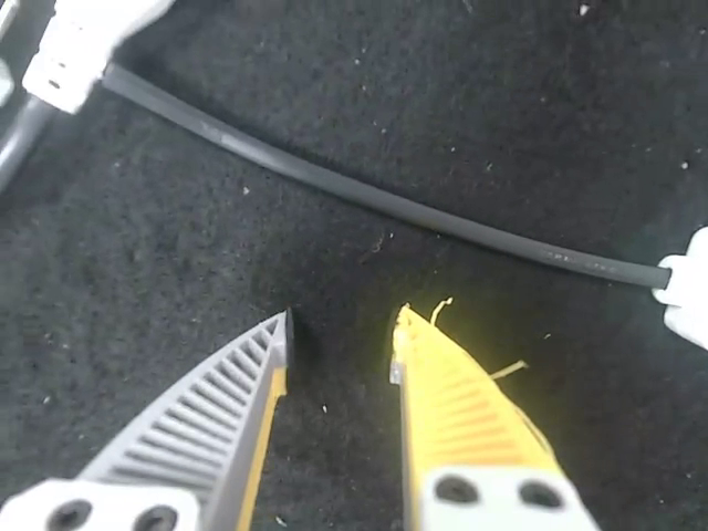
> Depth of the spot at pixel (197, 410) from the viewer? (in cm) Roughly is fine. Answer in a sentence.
It's roughly 9 cm from the lens.
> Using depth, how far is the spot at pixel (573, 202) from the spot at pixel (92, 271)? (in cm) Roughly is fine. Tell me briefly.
Roughly 12 cm in a straight line.
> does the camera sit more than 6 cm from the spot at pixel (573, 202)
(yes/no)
yes
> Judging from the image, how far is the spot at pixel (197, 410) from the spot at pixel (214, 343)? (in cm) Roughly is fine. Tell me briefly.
About 3 cm apart.
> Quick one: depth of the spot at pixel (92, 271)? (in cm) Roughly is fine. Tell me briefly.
Roughly 12 cm.
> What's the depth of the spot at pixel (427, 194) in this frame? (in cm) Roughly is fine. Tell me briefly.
12 cm or so.
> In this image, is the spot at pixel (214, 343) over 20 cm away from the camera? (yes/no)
no
